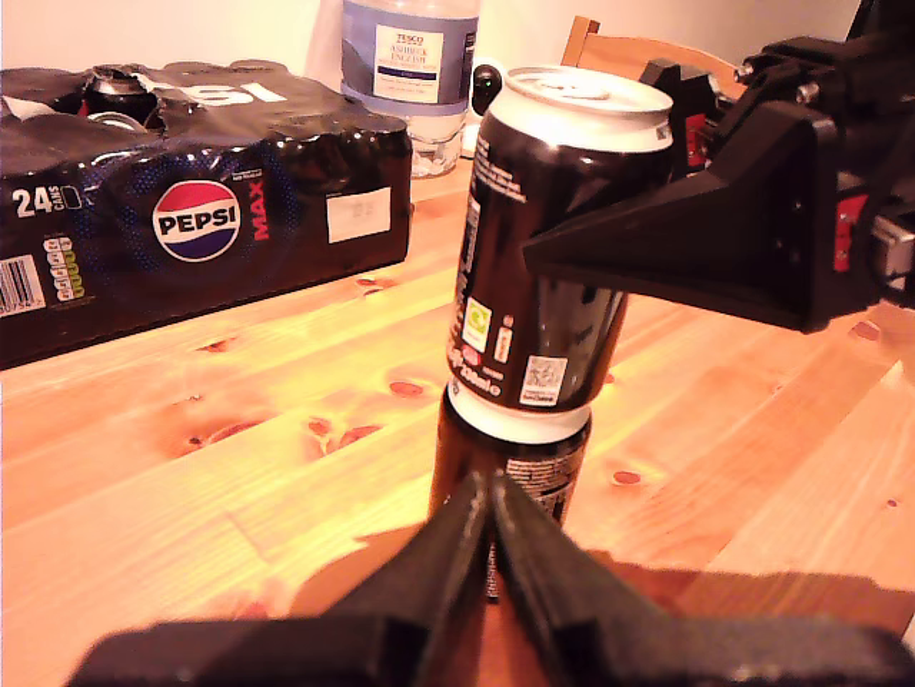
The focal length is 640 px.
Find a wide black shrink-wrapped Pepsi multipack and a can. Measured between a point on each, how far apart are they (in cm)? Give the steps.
Wide black shrink-wrapped Pepsi multipack: pixel (252, 185), depth ≈ 45.7 cm
Can: pixel (574, 142), depth ≈ 18.3 cm
Difference across the image ≈ 19.1 cm
Depth difference = 45.7 - 18.3 = 27.4 cm
Total distance = √(difference across the image² + depth difference²) = √(19.1² + 27.4²) = 33.4 cm
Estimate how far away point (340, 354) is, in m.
0.46
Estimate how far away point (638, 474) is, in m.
0.39
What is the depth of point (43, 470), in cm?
33.9
